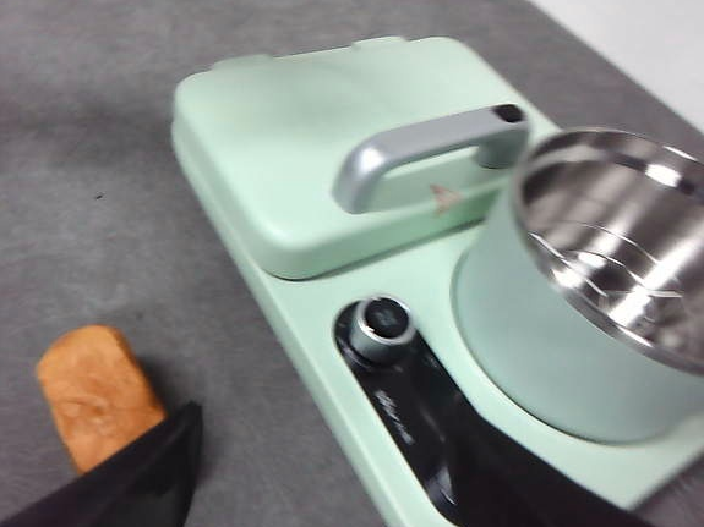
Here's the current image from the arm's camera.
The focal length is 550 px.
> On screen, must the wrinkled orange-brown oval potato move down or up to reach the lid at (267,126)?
up
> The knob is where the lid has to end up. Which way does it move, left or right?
right
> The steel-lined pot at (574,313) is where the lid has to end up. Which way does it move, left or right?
right
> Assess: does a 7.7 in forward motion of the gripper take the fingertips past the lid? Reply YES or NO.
NO
